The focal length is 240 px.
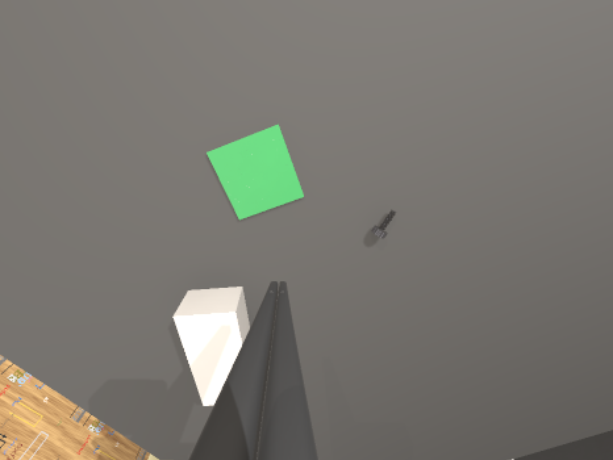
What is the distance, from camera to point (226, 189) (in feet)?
0.696

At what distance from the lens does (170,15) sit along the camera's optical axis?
0.164 meters

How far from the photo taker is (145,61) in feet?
0.566

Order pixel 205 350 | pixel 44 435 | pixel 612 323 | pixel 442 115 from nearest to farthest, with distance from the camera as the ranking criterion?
pixel 442 115 → pixel 205 350 → pixel 612 323 → pixel 44 435

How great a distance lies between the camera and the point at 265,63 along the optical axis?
0.180 meters

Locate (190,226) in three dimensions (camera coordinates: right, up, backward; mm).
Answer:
(-113, 3, -226)

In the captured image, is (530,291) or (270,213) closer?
(270,213)

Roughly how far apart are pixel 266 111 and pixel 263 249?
12.6 centimetres

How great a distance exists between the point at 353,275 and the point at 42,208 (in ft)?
0.992

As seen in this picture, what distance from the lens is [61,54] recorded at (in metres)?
0.166

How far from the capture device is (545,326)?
31.7cm

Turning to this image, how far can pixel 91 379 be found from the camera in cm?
29.7

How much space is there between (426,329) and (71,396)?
1.538 ft

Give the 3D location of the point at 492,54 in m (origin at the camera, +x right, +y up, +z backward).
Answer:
(0.141, 0.134, -0.192)

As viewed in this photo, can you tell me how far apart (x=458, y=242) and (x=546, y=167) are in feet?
0.321

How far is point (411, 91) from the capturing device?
197mm

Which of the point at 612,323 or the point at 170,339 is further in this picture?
the point at 612,323
